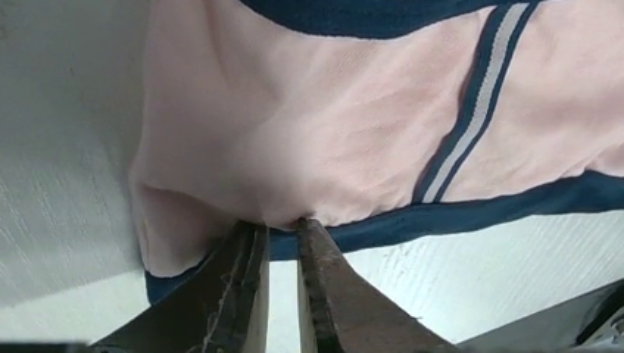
- the point at 521,138 camera distance (cm): 16.8
- the point at 493,289 depth (from camera) (cm): 26.6
- distance to the point at 383,243 minus distance to the point at 327,47 (cm): 6.8
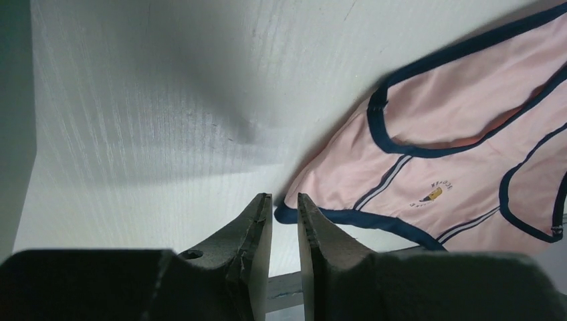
- the point at 89,235 camera distance (cm): 17.5
- the point at 198,263 depth (from camera) (cm): 6.3
- distance to the point at 330,168 minus distance to the point at 80,162 (cm): 5.0
